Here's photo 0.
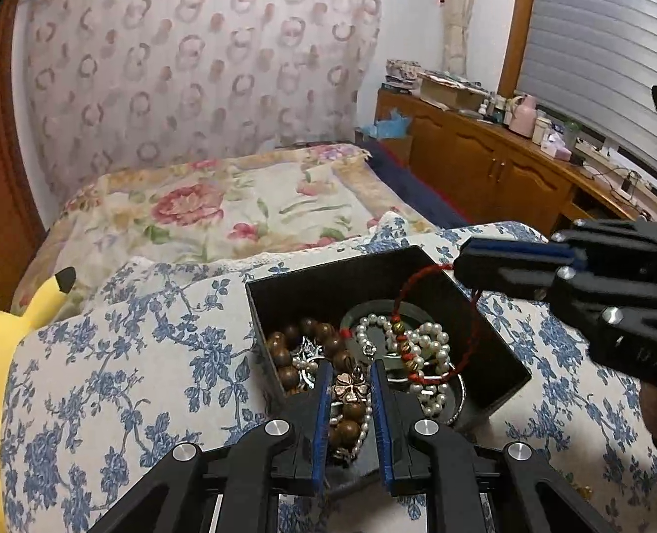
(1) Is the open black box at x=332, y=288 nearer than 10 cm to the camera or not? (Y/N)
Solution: N
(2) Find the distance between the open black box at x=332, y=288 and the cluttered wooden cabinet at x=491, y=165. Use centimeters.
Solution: 146.0 cm
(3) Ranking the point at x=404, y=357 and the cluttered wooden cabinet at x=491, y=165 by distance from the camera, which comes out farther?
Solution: the cluttered wooden cabinet at x=491, y=165
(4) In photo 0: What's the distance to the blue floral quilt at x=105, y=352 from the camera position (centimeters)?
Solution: 19.1 cm
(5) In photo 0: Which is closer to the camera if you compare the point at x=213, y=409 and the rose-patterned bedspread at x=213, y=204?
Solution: the point at x=213, y=409
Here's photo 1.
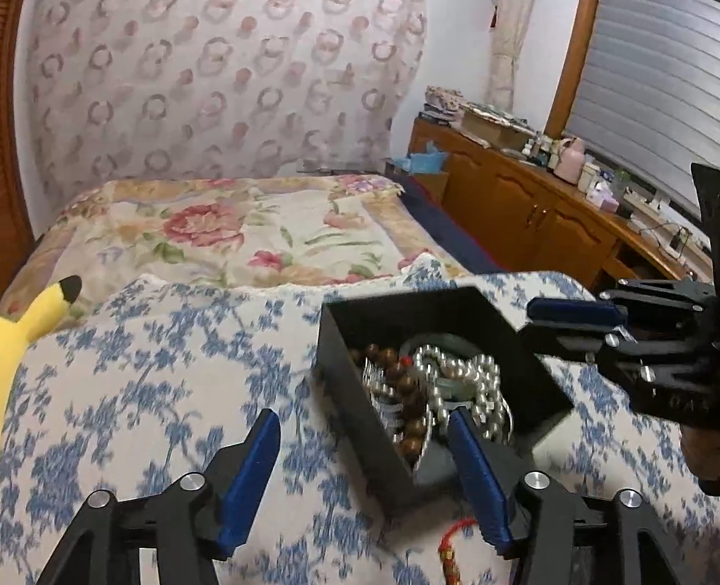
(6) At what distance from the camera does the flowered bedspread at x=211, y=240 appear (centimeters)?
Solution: 88.3 cm
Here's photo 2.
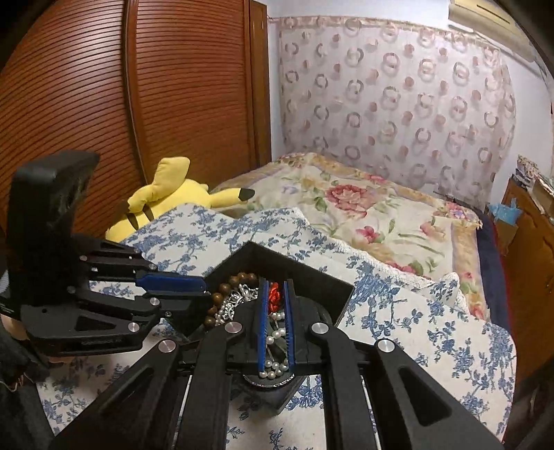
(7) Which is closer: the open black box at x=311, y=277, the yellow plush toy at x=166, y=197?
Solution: the open black box
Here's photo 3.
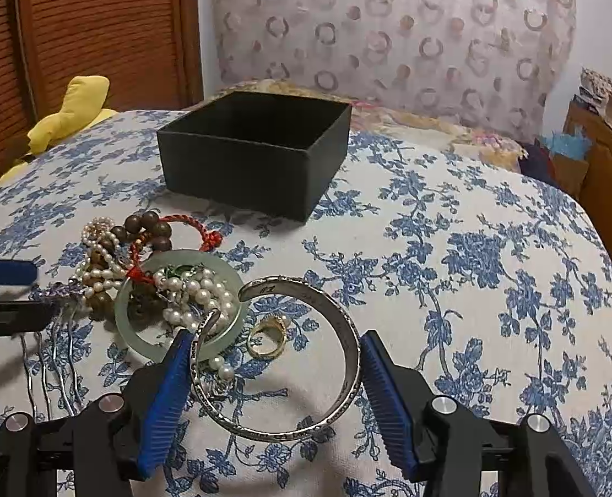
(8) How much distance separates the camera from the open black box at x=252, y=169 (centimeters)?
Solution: 23.1 cm
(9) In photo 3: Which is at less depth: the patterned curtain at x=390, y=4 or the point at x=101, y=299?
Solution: the point at x=101, y=299
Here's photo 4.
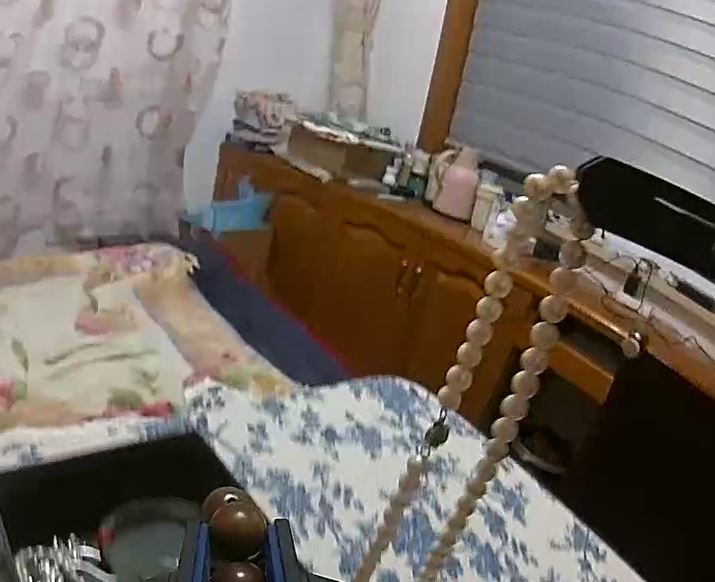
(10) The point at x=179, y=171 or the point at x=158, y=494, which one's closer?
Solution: the point at x=158, y=494
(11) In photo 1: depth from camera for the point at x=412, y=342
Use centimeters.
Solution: 26.4 cm
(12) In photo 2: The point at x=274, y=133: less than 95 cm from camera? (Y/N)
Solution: N
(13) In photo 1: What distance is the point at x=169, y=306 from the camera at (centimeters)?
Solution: 53.6 cm
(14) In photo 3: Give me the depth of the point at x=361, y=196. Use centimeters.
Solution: 28.1 cm
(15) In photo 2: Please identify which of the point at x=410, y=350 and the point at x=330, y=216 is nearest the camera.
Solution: the point at x=410, y=350
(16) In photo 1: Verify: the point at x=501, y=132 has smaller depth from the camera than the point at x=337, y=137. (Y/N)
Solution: Y
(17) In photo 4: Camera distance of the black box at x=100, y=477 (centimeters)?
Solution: 26.2 cm
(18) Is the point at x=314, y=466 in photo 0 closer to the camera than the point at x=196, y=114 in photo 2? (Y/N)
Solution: Y
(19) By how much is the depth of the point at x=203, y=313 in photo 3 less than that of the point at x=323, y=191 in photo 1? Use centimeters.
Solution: 109.5 cm
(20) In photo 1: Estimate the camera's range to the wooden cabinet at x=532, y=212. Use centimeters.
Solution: 141.6 cm
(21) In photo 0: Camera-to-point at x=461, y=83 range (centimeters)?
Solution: 138.9 cm
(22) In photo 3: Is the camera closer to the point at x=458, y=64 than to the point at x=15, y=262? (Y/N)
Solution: N
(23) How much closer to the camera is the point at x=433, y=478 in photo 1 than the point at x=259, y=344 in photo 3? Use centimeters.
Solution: 3.7 cm
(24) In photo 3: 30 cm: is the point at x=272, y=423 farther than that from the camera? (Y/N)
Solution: N
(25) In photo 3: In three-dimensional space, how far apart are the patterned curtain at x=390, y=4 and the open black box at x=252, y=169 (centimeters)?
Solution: 201.3 cm
